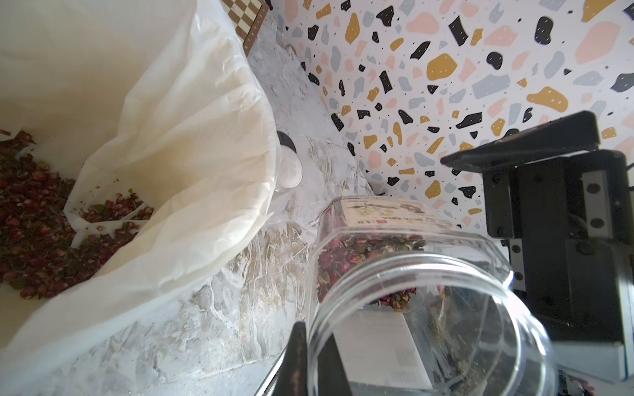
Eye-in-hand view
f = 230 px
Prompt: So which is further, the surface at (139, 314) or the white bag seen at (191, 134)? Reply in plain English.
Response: The white bag seen at (191, 134).

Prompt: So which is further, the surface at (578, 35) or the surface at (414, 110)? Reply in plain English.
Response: The surface at (414, 110).

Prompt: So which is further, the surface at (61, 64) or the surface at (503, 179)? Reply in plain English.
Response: The surface at (61, 64).

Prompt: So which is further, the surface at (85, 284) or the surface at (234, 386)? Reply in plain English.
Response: The surface at (234, 386).

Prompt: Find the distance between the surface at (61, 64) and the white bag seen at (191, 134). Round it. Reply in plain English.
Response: About 15 cm.

